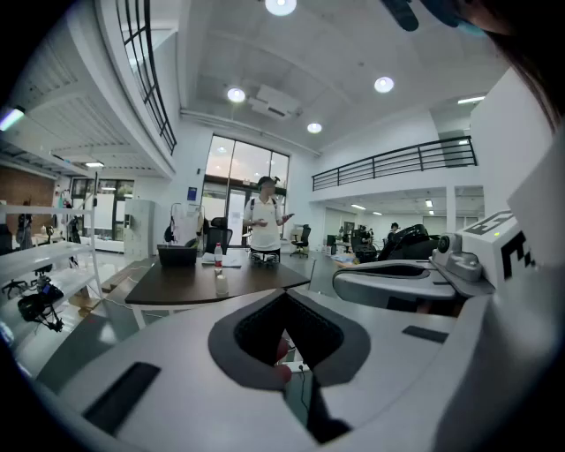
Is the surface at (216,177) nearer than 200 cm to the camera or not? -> no
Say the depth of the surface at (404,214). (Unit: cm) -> ~407.7 cm
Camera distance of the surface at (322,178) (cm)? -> ~573.9 cm
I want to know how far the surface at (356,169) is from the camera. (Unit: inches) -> ~170.2 in
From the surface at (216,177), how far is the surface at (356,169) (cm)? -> ~507.8 cm
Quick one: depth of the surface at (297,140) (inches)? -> ~206.2 in
